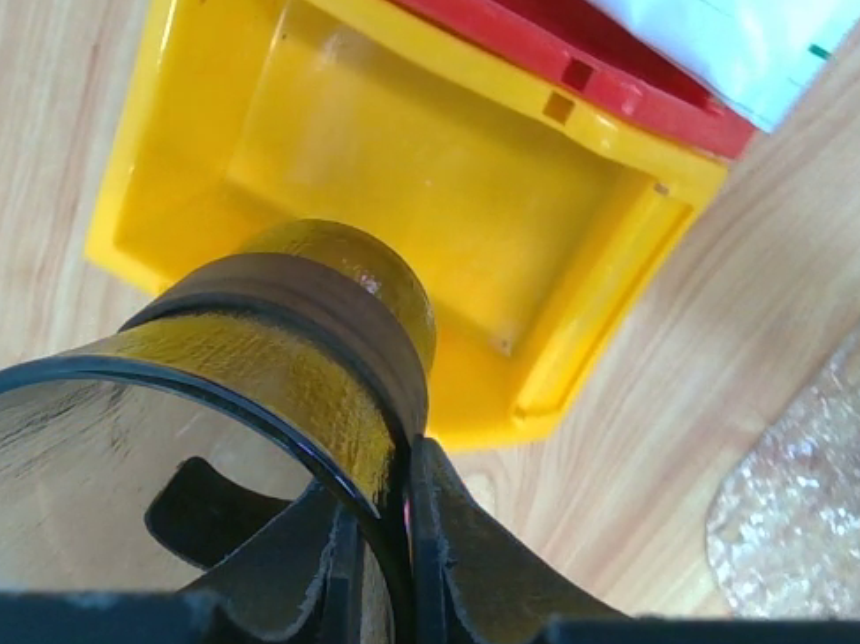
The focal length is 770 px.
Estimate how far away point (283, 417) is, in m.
0.104
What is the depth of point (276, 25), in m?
0.290
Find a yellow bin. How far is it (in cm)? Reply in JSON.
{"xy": [412, 161], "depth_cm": 29.9}
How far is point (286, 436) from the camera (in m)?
0.103
